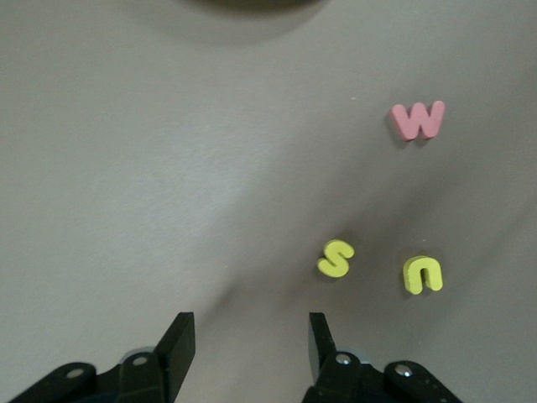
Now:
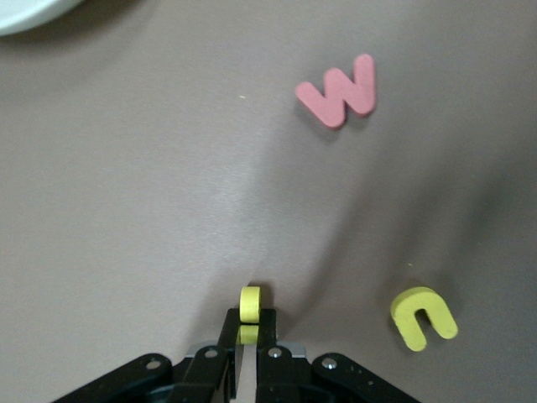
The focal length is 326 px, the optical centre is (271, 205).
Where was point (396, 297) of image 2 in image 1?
[411, 258]
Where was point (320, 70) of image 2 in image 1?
[408, 99]
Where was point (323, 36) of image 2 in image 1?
[417, 79]
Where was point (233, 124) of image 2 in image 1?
[342, 114]
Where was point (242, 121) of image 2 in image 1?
[348, 114]
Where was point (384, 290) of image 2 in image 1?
[404, 252]
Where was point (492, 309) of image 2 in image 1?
[462, 280]
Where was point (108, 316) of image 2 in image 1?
[205, 220]
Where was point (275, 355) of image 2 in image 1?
on the gripper
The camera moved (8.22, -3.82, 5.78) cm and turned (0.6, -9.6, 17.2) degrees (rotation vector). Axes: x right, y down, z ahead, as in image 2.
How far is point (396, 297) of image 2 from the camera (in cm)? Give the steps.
In image 1: (411, 258)
Lens distortion: small
Corrected for the turn = (411, 258) rotated by (-0.6, 9.6, -17.2) degrees = (492, 210)
Parallax in x = 492 − 396 = 96 px
Pixels from centre = 492 − 271 = 221 px
Depth = (focal length × move right − pixels from centre × move ahead) ÷ parallax = (326 × 8.22 − 221 × 5.78) ÷ 96 = (2679.72 − 1277.38) ÷ 96 = 1402.34 ÷ 96 = 14.6 cm
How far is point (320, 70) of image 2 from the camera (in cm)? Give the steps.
In image 1: (408, 99)
Lens distortion: small
Corrected for the turn = (408, 99) rotated by (-0.6, 9.6, -17.2) degrees = (435, 47)
Parallax in x = 435 − 320 = 115 px
Pixels from centre = 435 − 271 = 164 px
Depth = (focal length × move right − pixels from centre × move ahead) ÷ parallax = (326 × 8.22 − 164 × 5.78) ÷ 115 = (2679.72 − 947.92) ÷ 115 = 1731.8 ÷ 115 = 15.1 cm
